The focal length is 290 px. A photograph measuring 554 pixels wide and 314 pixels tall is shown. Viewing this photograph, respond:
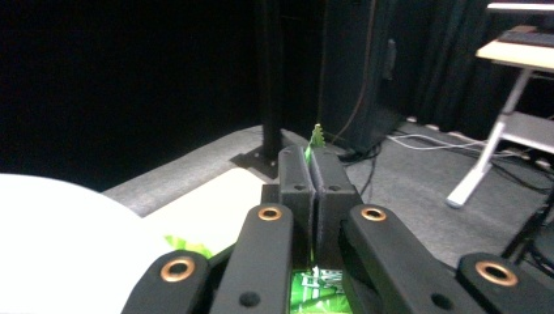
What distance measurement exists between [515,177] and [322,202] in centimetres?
196.4

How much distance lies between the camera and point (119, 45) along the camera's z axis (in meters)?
1.077

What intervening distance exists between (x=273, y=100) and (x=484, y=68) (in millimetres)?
1220

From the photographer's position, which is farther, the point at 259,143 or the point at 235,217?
the point at 259,143

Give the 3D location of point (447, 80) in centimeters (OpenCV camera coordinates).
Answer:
(107.6, -47.9, 177.5)

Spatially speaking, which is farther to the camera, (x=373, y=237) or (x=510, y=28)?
(x=510, y=28)

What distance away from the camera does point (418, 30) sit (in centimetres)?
154.1

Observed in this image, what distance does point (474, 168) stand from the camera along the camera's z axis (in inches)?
60.89

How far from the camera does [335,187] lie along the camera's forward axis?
82 mm

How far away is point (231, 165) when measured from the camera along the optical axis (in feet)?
5.369

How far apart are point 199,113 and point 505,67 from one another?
1.670m

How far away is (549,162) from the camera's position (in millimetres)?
1574

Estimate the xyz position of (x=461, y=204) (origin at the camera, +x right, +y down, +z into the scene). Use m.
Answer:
(0.890, 0.231, 1.354)

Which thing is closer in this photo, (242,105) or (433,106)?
(242,105)

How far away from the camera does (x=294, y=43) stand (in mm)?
1408

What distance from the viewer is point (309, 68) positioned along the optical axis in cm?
142.1

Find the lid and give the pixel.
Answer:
[59, 229]

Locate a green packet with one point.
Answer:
[316,136]

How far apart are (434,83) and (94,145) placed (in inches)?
75.85
